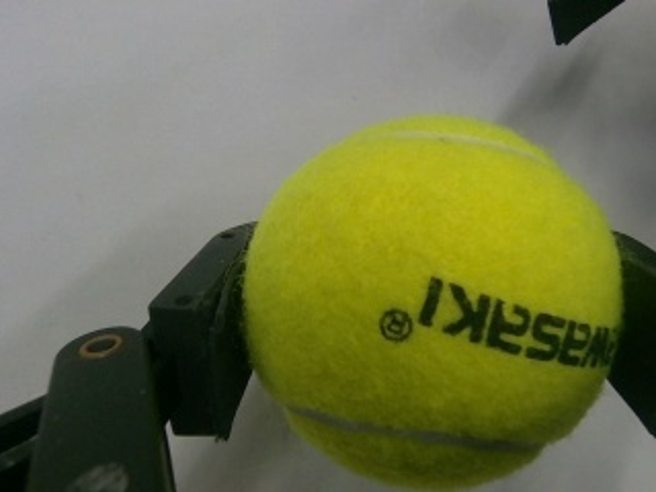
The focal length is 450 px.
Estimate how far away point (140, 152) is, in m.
0.15
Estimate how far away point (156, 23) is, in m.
0.17
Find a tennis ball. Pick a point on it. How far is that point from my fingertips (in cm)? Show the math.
Where the fingertips would meet: pixel (411, 254), depth ~ 11.2 cm
Tennis ball: pixel (433, 275), depth ~ 4.6 cm
Forward = object depth - fingertip depth = 4.6 - 11.2 = -6.6 cm
Right of the fingertips ~ -0.3 cm
Down from the fingertips ~ 0.1 cm
Distance = sqrt(forward**2 + right**2 + down**2) = sqrt((-6.6)**2 + (-0.3)**2 + 0.1**2) = 6.6 cm
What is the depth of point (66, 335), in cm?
12.0
